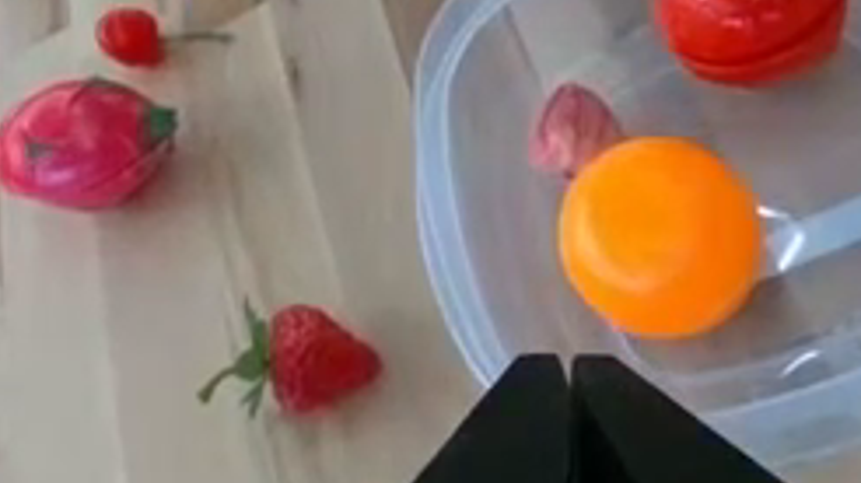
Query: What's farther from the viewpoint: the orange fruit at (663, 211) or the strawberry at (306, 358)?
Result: the strawberry
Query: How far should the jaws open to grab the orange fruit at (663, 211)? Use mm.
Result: 51mm
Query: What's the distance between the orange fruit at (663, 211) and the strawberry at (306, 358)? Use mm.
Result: 120mm
